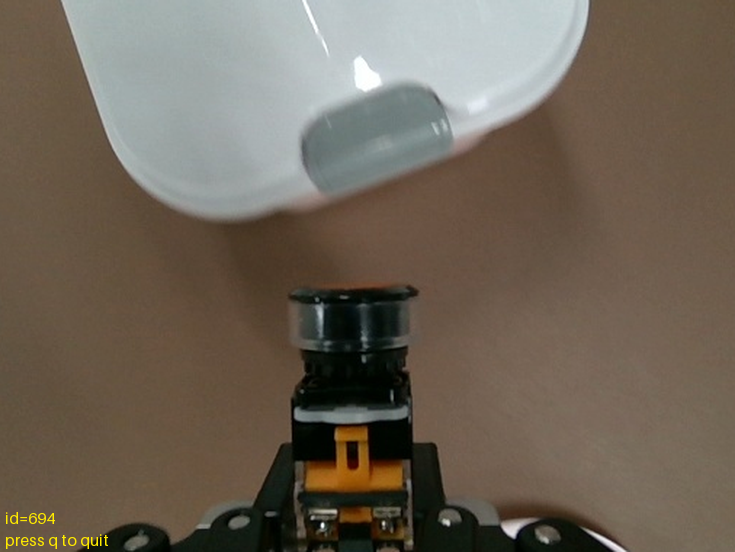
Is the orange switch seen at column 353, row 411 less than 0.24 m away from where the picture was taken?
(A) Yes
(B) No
(A) Yes
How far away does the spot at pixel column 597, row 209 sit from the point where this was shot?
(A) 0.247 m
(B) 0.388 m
(B) 0.388 m
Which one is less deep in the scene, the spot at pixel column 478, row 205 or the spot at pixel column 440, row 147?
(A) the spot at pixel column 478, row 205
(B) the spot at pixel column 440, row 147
(B) the spot at pixel column 440, row 147
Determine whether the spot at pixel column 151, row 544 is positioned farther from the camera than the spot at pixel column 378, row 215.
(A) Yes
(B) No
(B) No
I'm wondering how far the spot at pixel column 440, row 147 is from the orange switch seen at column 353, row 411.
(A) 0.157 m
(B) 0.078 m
(A) 0.157 m
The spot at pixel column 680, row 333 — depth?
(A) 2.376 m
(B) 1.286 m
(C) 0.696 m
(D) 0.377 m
(D) 0.377 m
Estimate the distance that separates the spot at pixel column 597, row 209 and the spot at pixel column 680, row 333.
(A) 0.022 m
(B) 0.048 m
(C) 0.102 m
(C) 0.102 m
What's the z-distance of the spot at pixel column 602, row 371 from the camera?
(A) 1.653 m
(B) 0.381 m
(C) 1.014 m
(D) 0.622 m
(B) 0.381 m
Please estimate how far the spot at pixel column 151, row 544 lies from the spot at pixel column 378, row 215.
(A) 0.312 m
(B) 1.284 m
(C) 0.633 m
(A) 0.312 m
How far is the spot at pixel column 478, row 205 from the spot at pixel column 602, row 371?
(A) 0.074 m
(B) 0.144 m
(B) 0.144 m
